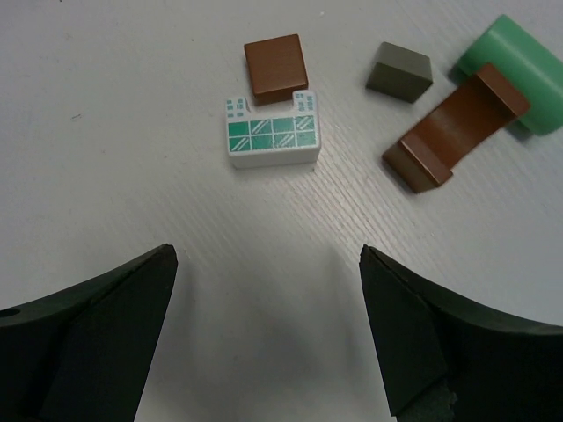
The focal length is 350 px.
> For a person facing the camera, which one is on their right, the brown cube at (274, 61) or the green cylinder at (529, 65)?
the brown cube
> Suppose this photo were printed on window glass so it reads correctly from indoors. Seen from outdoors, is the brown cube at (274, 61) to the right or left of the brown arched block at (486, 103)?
right
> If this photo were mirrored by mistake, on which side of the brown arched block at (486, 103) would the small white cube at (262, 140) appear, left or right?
right
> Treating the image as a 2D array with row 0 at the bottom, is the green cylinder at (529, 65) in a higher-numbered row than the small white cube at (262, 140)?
yes
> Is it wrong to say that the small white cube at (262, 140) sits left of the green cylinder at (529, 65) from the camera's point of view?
no
